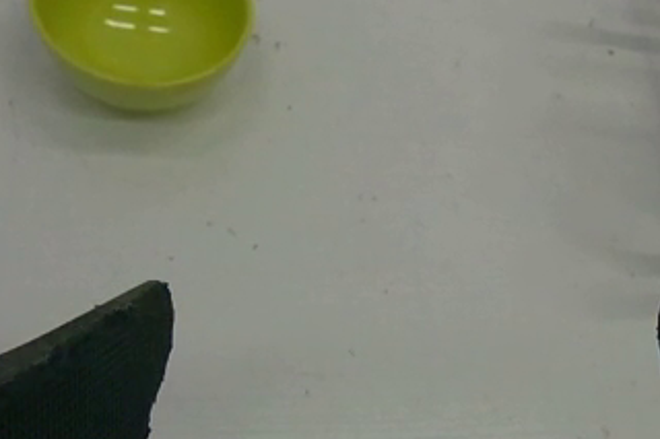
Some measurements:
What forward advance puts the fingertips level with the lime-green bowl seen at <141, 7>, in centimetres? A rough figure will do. About 31 cm.
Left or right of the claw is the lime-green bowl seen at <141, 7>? Left.
